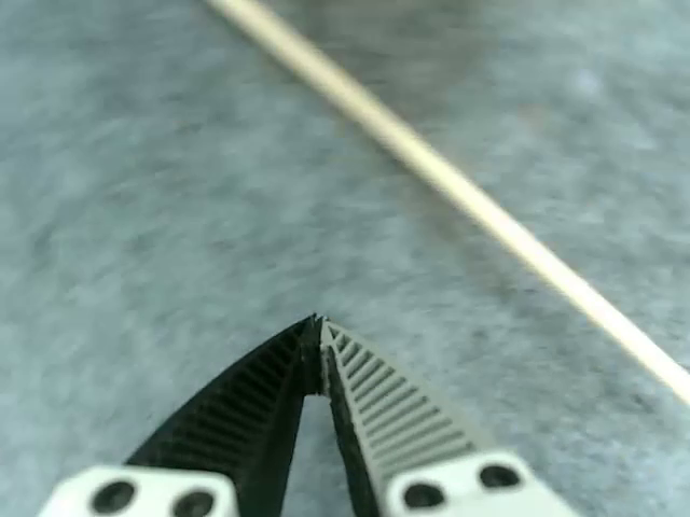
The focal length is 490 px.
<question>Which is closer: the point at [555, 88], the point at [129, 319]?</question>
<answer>the point at [555, 88]</answer>
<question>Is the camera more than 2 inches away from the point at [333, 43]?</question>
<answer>yes</answer>
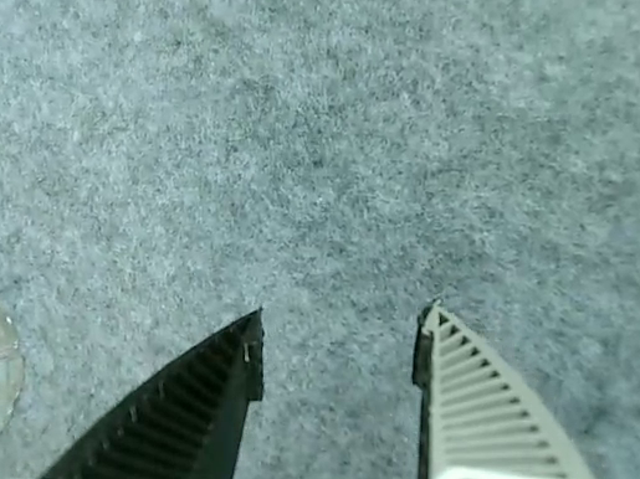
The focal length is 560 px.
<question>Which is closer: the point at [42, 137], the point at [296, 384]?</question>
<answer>the point at [296, 384]</answer>
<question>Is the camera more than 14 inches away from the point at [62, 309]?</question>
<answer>no</answer>
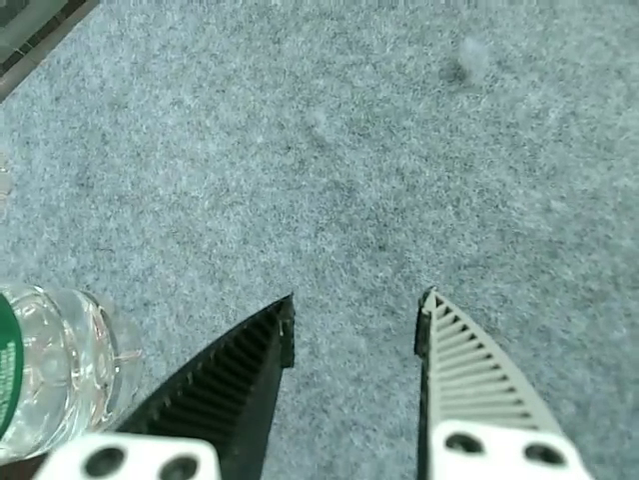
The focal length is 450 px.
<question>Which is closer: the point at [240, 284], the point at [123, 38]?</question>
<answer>the point at [240, 284]</answer>
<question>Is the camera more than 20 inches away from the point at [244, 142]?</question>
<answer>no</answer>
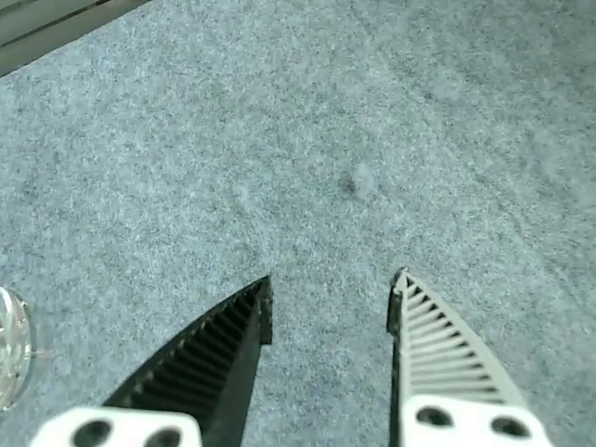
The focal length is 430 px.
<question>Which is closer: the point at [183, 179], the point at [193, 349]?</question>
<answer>the point at [193, 349]</answer>
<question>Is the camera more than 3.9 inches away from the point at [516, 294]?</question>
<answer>yes</answer>
